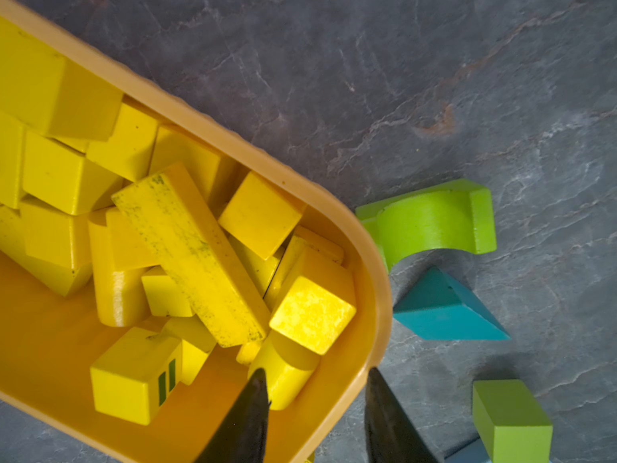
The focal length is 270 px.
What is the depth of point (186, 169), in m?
0.12
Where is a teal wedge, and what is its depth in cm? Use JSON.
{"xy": [447, 311], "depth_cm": 13.0}
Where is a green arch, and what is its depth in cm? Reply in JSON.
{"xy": [434, 220], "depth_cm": 13.5}
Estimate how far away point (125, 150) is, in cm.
12.0
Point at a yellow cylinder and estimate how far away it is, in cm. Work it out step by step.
Position in the image: (285, 378)
Edge pixels: (255, 357), (303, 386)
Size in the image = sqrt((303 - 255)^2 + (386 - 357)^2) = 56 px
Real size ≈ 2.8 cm
Distance = focal length * real size / size in the image = 270 * 2.8 / 56 = 13.5 cm
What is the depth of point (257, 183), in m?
0.12
